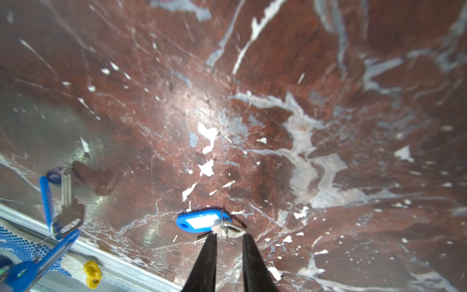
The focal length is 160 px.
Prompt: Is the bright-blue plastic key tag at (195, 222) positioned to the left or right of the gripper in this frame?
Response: left

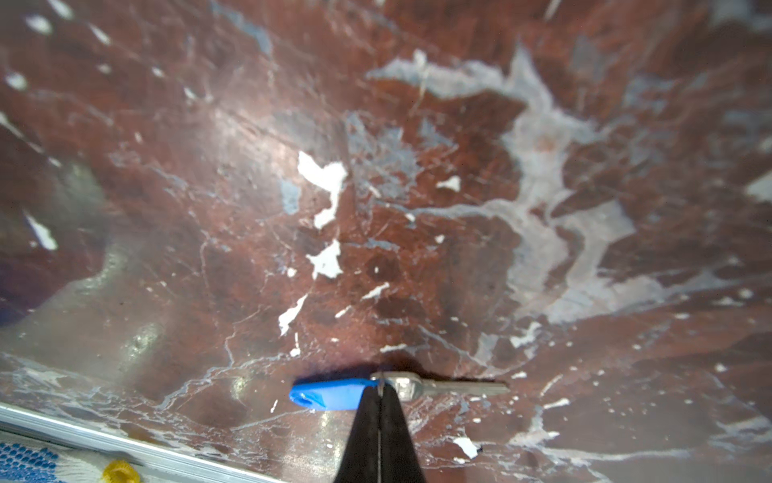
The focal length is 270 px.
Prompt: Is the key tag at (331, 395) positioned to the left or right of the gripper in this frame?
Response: left

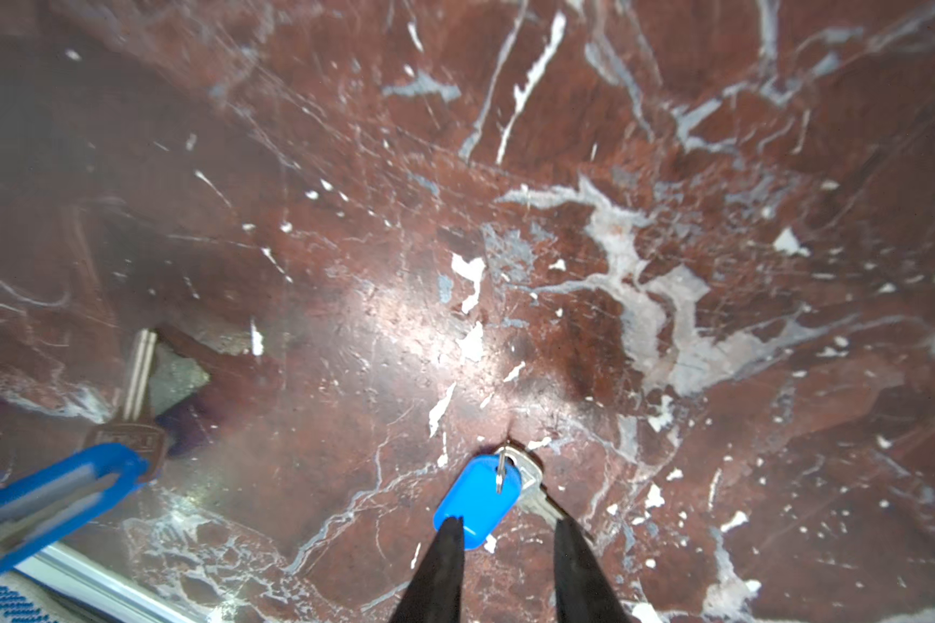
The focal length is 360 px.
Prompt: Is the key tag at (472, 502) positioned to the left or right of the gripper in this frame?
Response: left

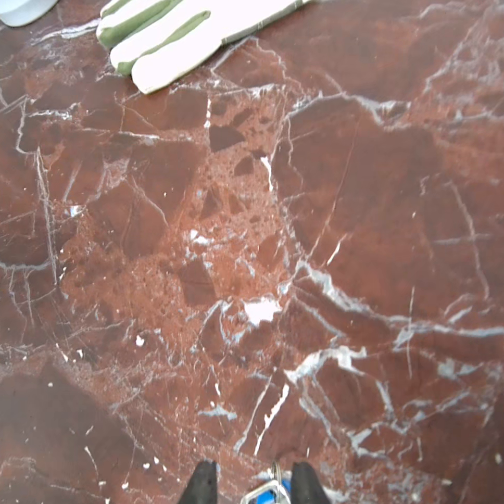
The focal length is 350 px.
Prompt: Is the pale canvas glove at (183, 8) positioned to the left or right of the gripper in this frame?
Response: left

